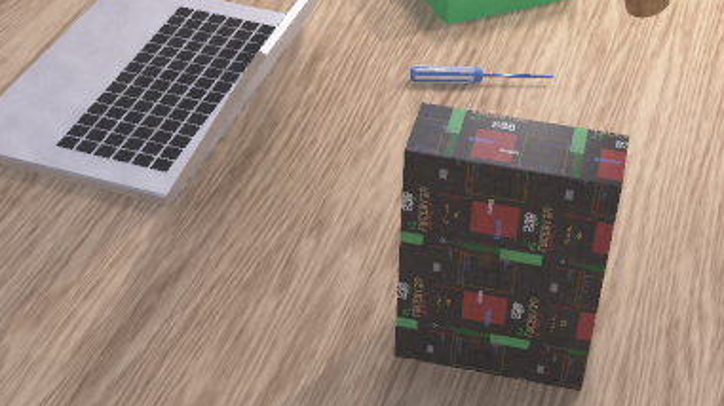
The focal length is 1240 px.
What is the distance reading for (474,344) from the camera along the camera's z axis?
94.9 cm

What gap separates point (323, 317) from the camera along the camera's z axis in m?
1.012

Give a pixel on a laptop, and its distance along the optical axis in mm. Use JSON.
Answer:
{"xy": [145, 84], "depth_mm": 1240}

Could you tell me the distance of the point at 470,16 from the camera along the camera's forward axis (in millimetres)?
1368

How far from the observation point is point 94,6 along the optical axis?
4.434 feet

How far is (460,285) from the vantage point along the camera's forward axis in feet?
2.998

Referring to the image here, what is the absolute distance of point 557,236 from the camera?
0.862 metres

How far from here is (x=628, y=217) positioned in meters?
1.117

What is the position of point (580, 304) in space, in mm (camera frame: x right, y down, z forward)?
(159, 74, 897)

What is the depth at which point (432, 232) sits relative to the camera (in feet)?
2.914

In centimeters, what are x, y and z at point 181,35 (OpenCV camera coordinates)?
(-18.7, -17.4, 131.0)

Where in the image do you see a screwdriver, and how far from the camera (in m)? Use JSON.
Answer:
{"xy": [458, 74], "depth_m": 1.265}
